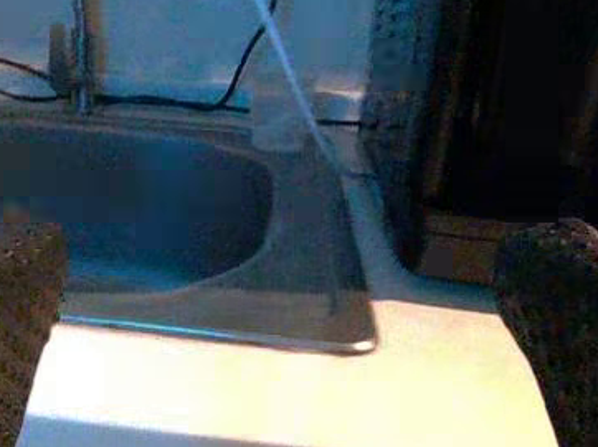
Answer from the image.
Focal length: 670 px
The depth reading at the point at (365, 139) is 56 cm.
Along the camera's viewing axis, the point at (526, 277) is 10 cm out.
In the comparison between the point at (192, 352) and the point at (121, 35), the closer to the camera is the point at (192, 352).
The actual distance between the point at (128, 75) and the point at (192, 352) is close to 51 cm.
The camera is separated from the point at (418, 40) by 38 cm.
